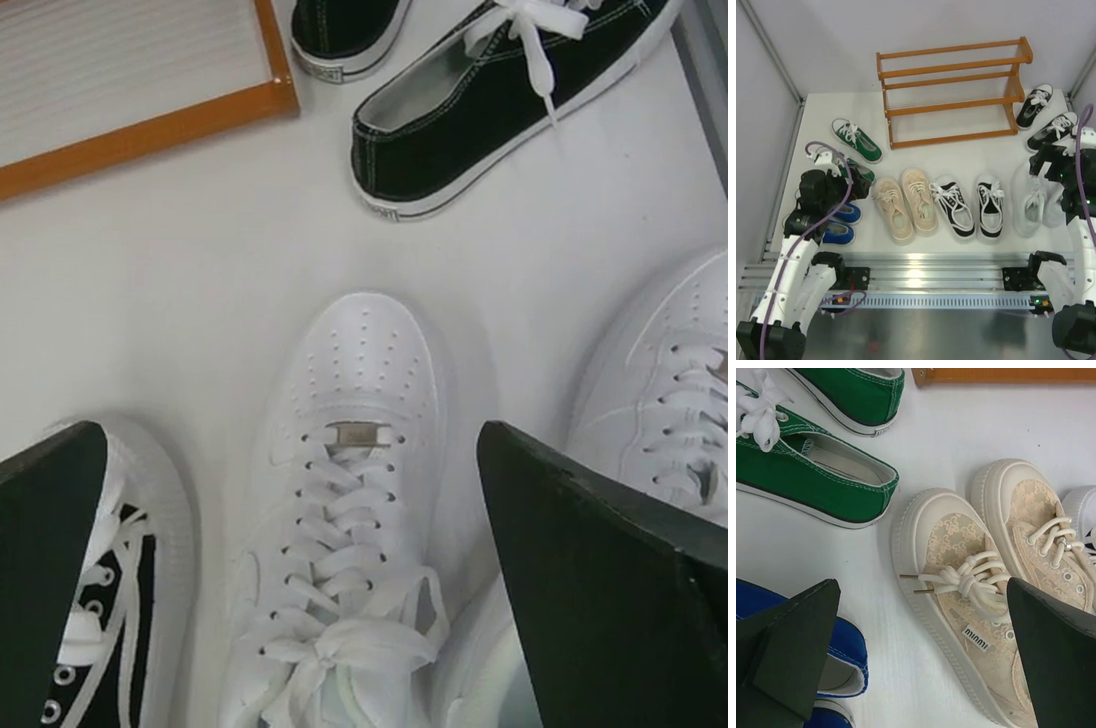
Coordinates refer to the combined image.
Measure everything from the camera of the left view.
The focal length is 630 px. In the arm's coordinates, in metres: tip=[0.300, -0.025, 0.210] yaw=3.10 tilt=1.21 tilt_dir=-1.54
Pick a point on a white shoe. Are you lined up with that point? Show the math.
White shoe: pixel (339, 520)
Going straight down, the gripper lands at: (343, 489)
Error right in the picture ≈ -0.001 m
Error up in the picture ≈ -0.012 m
Picture right, in the arm's axes = (cos(yaw), sin(yaw)) = (cos(3.10), sin(3.10)) = (-0.999, 0.042)
Picture up, in the arm's axes = (-sin(yaw), cos(yaw)) = (-0.042, -0.999)
Move = error right × picture right + error up × picture up = -0.001 × (-0.999, 0.042) + (-0.012) × (-0.042, -0.999) = (0.002, 0.012) m
Target = tip + move = (0.300, -0.025) + (0.002, 0.012) = (0.302, -0.013) m
Distance to move = √(0.002² + 0.012²) = 0.012 m
Lined up (within 0.02 m)? 0.012 < 0.02, so yes
